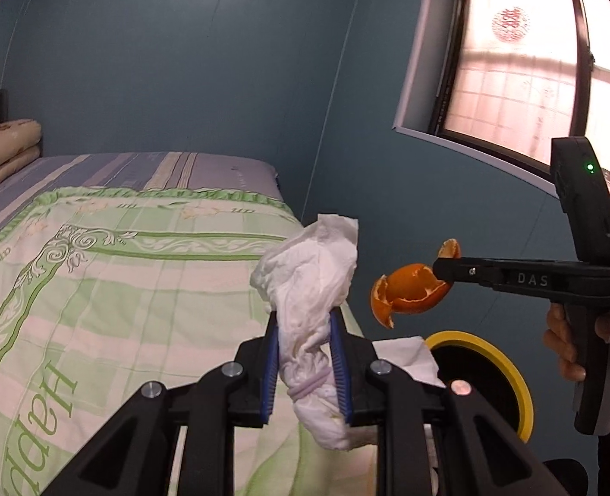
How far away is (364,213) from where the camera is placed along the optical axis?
1.128m

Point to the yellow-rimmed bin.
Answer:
(515, 387)

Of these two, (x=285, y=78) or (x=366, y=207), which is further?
(x=285, y=78)

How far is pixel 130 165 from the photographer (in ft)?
3.627

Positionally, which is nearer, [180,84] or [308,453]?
[308,453]

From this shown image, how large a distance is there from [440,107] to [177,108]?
4.747 feet

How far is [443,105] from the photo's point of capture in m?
0.852

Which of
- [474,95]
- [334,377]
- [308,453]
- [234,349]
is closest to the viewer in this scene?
[334,377]

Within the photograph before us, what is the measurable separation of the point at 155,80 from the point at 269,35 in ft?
2.457

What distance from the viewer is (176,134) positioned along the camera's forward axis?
55.99 inches

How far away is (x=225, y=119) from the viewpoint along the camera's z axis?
4.784ft

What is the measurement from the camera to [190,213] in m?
0.654

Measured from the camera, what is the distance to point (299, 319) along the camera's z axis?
0.346 ft

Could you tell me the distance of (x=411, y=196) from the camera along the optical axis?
83.5 centimetres

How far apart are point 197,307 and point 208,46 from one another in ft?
5.173

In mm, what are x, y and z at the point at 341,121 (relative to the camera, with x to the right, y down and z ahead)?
(207, -727, 1395)

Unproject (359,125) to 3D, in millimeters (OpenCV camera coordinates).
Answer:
(268, -608, 1197)

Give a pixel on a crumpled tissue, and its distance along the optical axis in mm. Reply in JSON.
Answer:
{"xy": [310, 288], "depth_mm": 112}

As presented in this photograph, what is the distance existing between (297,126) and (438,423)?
1748 millimetres
